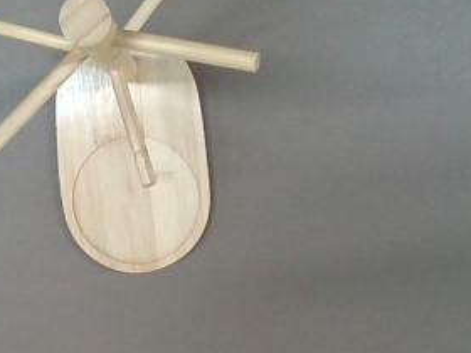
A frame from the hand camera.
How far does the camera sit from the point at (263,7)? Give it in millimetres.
Around 613 millimetres.
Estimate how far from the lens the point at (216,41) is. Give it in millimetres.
Around 610 millimetres.
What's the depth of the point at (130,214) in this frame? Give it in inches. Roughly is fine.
Around 24 inches.
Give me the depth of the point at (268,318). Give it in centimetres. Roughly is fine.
Around 64 centimetres.
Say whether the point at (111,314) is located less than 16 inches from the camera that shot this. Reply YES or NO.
NO.
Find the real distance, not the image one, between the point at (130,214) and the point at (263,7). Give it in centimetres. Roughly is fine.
Around 22 centimetres.
